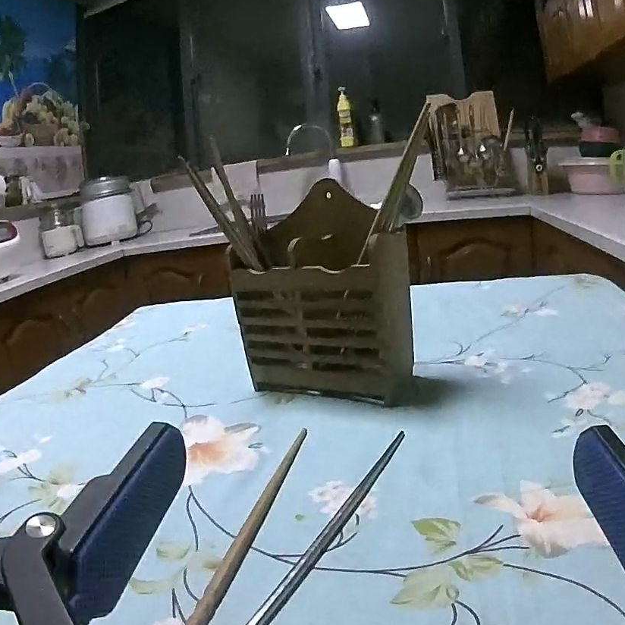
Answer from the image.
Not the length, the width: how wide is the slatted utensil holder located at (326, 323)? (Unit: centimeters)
Best guess: 15.7 centimeters.
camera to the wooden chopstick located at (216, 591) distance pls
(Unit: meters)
That's 0.187 meters.
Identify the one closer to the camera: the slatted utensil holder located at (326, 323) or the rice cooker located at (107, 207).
The slatted utensil holder is nearer.
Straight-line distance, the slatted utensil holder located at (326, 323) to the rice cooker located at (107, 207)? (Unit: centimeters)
The distance is about 182.2 centimeters.
